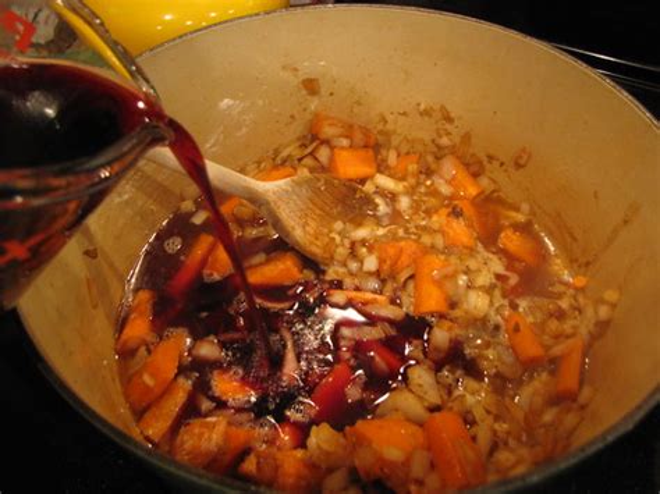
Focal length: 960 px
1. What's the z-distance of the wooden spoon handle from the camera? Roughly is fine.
48 cm
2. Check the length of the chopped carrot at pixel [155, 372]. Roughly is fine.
5 cm
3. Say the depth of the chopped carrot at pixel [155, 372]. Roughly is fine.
48 cm
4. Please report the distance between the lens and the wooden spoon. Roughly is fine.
53 cm
